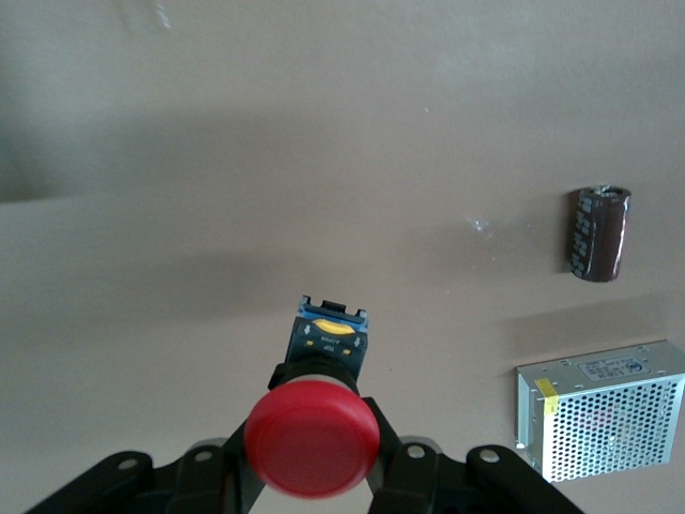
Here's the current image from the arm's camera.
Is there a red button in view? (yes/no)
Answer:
Yes
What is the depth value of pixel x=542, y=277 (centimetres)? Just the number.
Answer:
31
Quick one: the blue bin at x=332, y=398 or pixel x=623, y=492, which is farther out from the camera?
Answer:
Not in view
